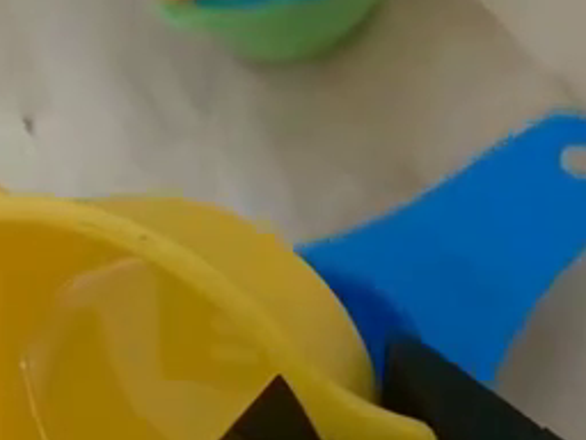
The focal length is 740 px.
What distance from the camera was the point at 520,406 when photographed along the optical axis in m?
0.183

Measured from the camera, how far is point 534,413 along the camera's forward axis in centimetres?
18.2

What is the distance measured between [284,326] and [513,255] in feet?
0.273

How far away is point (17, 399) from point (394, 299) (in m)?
0.073

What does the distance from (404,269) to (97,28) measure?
0.186m

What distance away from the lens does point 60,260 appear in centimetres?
11.3

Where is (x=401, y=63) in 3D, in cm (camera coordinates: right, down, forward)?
(3.4, -4.9, 23.3)

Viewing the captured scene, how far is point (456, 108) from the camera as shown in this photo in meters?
0.220

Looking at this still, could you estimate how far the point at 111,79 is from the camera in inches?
10.81

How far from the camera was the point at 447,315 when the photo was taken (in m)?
0.146

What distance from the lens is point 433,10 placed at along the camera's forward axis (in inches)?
9.28

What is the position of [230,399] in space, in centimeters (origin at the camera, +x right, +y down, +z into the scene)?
(-1.0, 2.8, 11.4)

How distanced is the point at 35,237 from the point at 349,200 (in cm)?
12.5

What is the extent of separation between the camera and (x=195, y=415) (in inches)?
4.55

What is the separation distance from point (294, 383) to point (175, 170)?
0.178 meters

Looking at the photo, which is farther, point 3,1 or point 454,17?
point 3,1

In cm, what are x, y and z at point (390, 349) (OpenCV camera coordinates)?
(1.3, 1.8, 10.1)

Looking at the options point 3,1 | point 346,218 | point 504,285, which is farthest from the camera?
point 3,1

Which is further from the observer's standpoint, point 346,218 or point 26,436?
point 346,218

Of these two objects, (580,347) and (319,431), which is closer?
(319,431)

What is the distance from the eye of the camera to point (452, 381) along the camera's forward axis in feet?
0.287

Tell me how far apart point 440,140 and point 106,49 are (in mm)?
136

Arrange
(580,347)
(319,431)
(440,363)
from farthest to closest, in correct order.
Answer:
(580,347), (440,363), (319,431)
